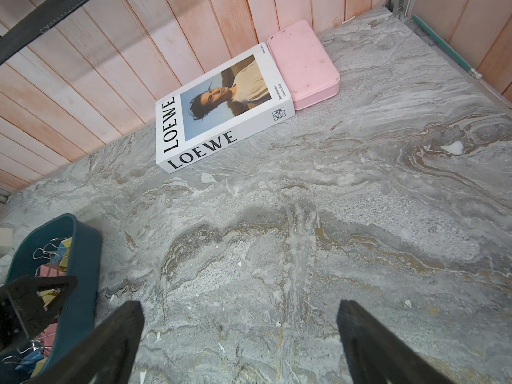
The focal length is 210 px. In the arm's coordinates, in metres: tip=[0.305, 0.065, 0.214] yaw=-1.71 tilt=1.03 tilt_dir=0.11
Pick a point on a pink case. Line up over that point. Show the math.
Pink case: at (308, 71)
Where the gripper would land: (306, 317)
Gap right in the picture ≈ 0.059 m
Gap up in the picture ≈ 0.357 m
Picture right, in the arm's axes = (cos(yaw), sin(yaw)) = (cos(-1.71), sin(-1.71)) = (-0.139, -0.990)
Picture up, in the arm's axes = (-sin(yaw), cos(yaw)) = (0.990, -0.139)
Move = gap right × picture right + gap up × picture up = 0.059 × (-0.139, -0.990) + 0.357 × (0.990, -0.139) = (0.345, -0.108) m
Target = tip + move = (0.305, 0.065) + (0.345, -0.108) = (0.650, -0.043) m
Length of the move = √(0.345² + (-0.108)²) = 0.362 m
Lined up to begin with (within 0.02 m)? 0.362 ≥ 0.02, so no
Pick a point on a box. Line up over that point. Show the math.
Box: at (238, 99)
Where the gripper would land: (306, 317)
Gap right in the picture ≈ -0.072 m
Gap up in the picture ≈ 0.334 m
Picture right, in the arm's axes = (cos(yaw), sin(yaw)) = (cos(-1.71), sin(-1.71)) = (-0.139, -0.990)
Picture up, in the arm's axes = (-sin(yaw), cos(yaw)) = (0.990, -0.139)
Move = gap right × picture right + gap up × picture up = -0.072 × (-0.139, -0.990) + 0.334 × (0.990, -0.139) = (0.341, 0.025) m
Target = tip + move = (0.305, 0.065) + (0.341, 0.025) = (0.646, 0.090) m
Length of the move = √(0.341² + 0.025²) = 0.342 m
Lined up to begin with (within 0.02 m)? 0.342 ≥ 0.02, so no
